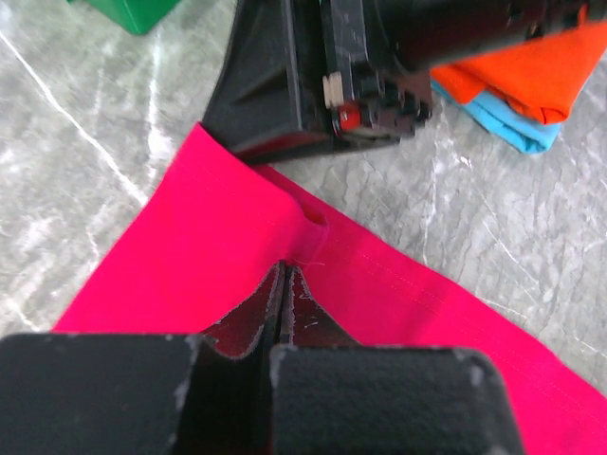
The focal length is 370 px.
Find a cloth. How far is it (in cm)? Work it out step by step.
Position in the image: (532, 136)
Edge pixels: (465, 103), (553, 143)
Apparent span = √((553 - 465)² + (143 - 103)²) = 97 px
Actual span ≈ 5.8 cm
Depth = focal length · actual span / apparent span = 370 · 5.8 / 97 = 22.1 cm
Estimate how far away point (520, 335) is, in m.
0.211
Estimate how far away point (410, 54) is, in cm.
12.8
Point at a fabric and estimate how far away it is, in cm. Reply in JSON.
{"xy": [220, 220], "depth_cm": 18.1}
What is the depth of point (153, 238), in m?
0.187
